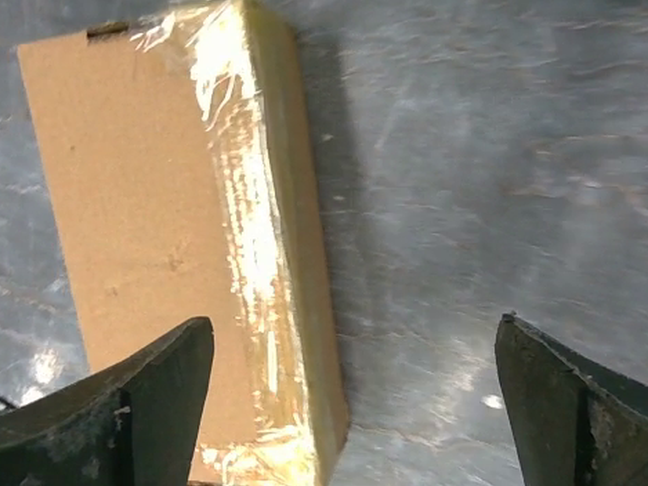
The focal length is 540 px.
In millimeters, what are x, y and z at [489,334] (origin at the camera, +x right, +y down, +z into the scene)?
(71, 39, 226)

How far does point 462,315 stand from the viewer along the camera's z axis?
22.7 centimetres

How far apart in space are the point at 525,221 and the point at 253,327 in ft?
0.376

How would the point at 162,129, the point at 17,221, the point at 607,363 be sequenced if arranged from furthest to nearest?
1. the point at 17,221
2. the point at 607,363
3. the point at 162,129

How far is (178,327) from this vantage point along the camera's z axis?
140mm

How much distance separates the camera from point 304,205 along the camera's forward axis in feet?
0.695

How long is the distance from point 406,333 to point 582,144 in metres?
0.106

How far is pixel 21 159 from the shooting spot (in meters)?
0.278

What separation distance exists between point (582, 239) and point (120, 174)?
0.177 metres

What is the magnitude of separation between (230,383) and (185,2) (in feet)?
0.525

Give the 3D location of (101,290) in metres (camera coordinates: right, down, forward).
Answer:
(-0.086, 0.019, 0.215)

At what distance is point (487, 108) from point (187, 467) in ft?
0.538

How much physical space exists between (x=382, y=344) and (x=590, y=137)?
12.1 cm

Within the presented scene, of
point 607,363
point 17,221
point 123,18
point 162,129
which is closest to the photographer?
point 162,129

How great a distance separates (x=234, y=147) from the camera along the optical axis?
18.6cm

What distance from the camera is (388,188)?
226 mm

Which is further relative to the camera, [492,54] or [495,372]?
[495,372]

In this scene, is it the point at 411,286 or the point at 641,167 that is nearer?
the point at 641,167

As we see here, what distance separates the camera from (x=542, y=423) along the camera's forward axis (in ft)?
0.363

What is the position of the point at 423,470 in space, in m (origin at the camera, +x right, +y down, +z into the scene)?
(0.047, 0.107, 0.247)

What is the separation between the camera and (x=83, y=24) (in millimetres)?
252

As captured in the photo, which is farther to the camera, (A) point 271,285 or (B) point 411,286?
(B) point 411,286

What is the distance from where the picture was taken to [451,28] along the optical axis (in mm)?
207
